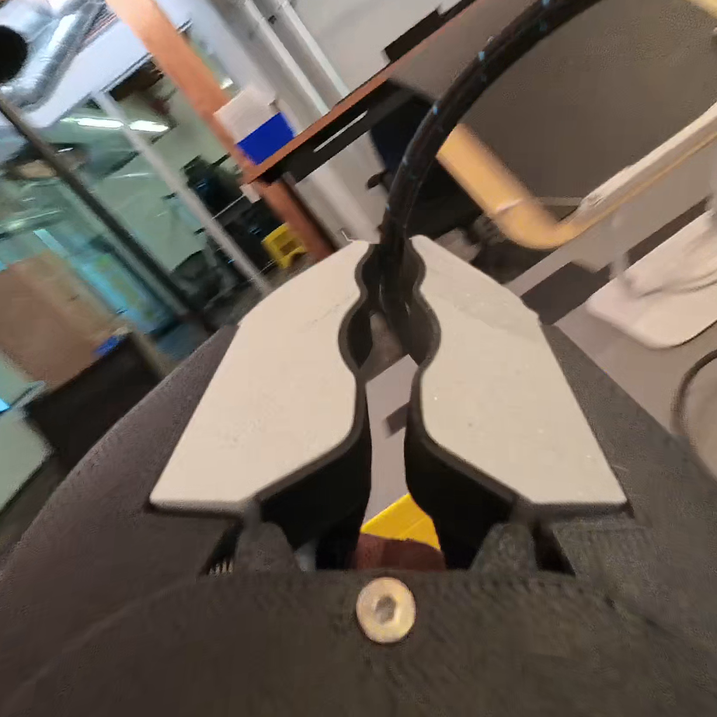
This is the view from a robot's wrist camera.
Prompt: Can you tell me whether point (441, 518) or point (299, 104) is closer to the camera? Return JSON.
Response: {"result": "point (441, 518)"}

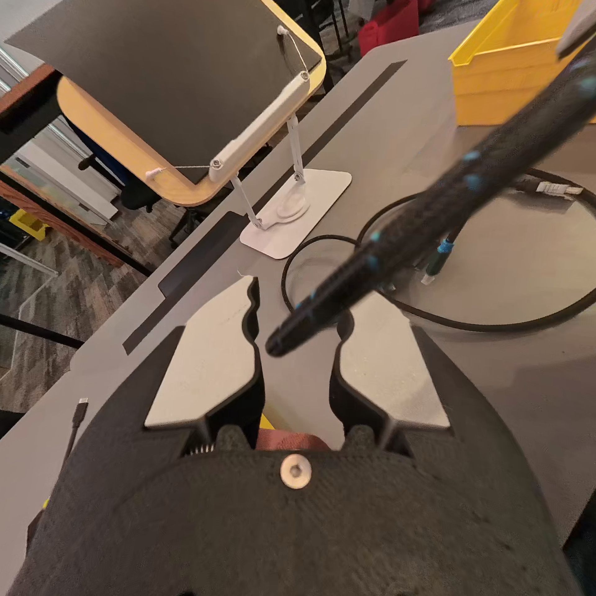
Prompt: Can you tell me whether point (237, 13) or point (339, 333) is closer to the camera? Return JSON.
Response: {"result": "point (339, 333)"}

